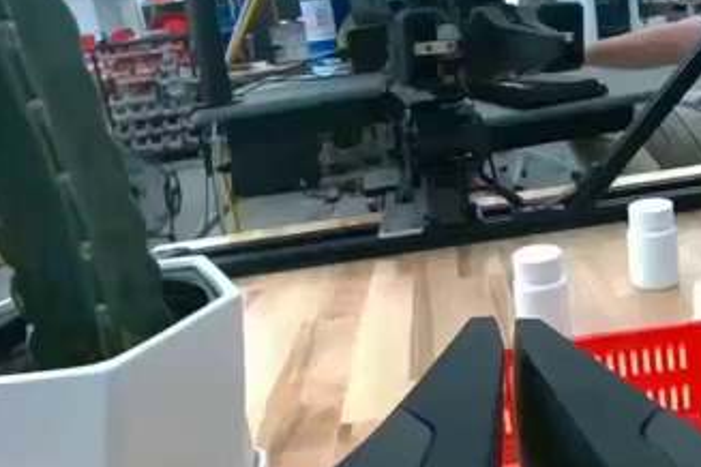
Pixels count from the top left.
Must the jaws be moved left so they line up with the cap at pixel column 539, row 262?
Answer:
Nope
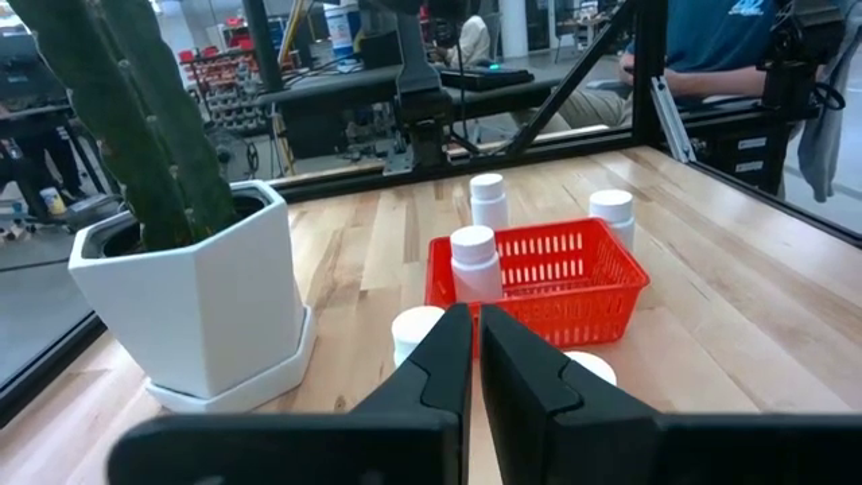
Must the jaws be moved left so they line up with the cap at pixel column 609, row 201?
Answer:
Nope
